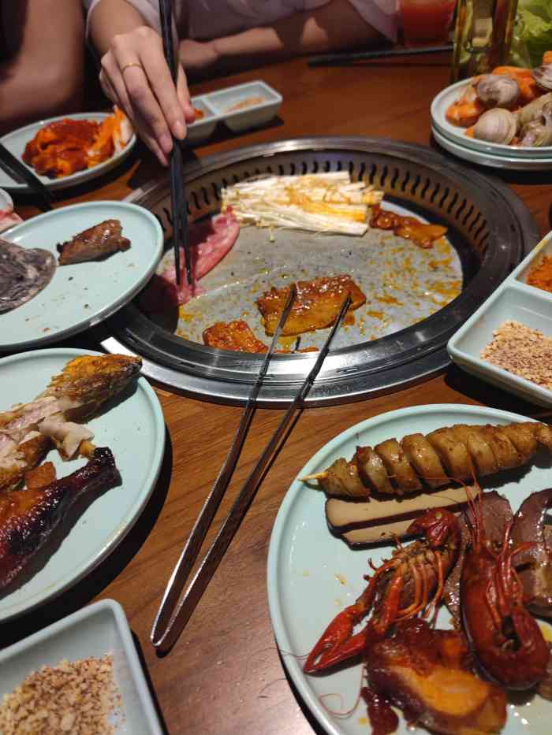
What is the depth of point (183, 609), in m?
0.321
